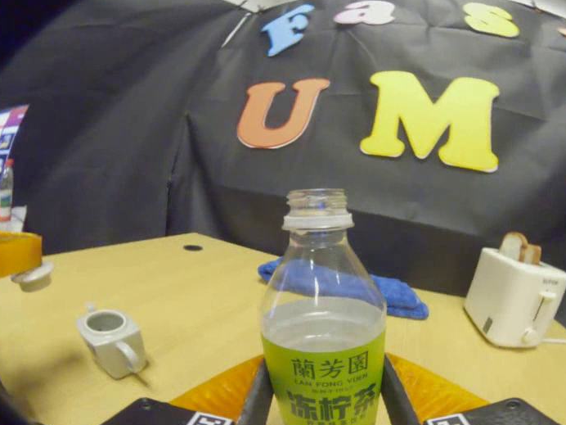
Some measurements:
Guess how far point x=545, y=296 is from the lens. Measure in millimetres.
250 mm
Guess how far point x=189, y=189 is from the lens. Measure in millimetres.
948 mm
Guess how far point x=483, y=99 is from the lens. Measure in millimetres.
528 mm
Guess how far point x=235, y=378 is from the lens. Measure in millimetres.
104 mm
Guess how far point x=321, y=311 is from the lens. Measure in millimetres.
105 mm
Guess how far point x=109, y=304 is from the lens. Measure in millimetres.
341 mm
